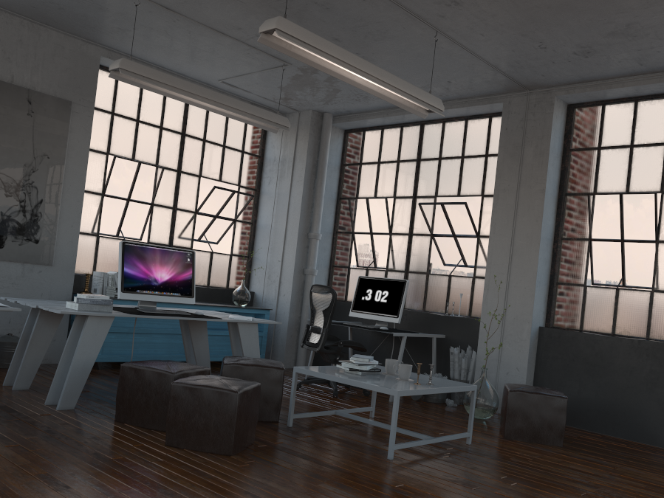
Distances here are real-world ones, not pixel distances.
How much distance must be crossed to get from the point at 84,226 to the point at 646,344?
18.7 feet

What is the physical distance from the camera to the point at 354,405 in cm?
599

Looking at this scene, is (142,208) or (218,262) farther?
(218,262)

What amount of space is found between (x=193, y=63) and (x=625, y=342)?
511 centimetres

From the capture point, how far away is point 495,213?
22.1 feet

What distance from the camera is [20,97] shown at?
6.23 m

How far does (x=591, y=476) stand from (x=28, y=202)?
5.41m

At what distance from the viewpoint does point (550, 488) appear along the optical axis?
388 centimetres

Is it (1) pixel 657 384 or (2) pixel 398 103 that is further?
(1) pixel 657 384

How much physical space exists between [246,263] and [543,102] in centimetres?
422

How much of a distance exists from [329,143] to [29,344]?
4.49 metres

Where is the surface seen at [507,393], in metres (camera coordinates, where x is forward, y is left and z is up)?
(5.26, -1.43, -1.17)

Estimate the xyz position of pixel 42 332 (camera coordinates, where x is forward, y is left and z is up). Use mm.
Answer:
(5230, 2314, -668)

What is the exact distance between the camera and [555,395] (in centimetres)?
517

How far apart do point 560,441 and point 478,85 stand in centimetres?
357

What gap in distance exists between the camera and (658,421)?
559cm

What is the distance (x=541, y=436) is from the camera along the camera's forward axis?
514 cm

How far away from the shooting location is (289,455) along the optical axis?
3988 mm

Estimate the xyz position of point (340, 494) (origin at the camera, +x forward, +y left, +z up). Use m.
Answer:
(3.32, -0.05, -1.26)

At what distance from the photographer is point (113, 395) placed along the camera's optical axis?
5.29 m

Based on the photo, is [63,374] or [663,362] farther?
[663,362]

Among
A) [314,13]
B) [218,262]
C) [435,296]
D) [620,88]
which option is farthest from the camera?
[218,262]

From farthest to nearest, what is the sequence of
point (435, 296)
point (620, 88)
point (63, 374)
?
point (435, 296), point (620, 88), point (63, 374)
